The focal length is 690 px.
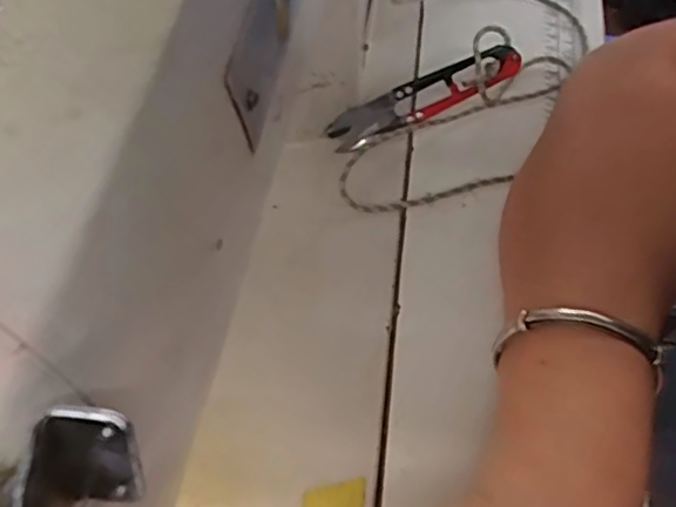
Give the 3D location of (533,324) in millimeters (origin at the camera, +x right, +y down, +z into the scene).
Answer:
(74, 27, 258)

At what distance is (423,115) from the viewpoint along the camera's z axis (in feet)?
1.224

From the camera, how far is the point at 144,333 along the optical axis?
0.367 feet

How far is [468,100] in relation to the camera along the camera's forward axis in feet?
1.229

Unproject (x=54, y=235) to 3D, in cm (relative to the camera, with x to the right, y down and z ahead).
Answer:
(-3.9, -0.2, 9.5)

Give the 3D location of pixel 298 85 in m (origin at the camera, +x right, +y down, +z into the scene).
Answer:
(-0.019, -0.082, 0.336)

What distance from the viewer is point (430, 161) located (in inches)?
14.69

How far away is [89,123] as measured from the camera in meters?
0.103

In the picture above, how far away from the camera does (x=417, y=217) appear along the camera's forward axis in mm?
352

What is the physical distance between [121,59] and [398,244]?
246mm

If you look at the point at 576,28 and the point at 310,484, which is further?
the point at 576,28

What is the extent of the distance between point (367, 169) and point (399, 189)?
20 millimetres

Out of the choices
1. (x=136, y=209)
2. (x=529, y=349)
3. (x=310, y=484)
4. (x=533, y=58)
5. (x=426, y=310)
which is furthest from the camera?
(x=533, y=58)

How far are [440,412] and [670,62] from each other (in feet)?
0.593

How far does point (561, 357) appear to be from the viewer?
246 mm

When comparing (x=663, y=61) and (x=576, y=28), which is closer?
(x=663, y=61)

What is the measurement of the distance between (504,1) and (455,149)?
0.387 feet

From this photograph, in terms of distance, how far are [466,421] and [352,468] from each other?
5.3cm

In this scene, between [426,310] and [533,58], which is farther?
[533,58]

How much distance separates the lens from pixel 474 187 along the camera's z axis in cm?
35.8

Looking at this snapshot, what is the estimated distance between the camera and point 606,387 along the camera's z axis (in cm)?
23.9

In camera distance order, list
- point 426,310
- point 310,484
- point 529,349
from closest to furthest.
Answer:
point 529,349, point 310,484, point 426,310
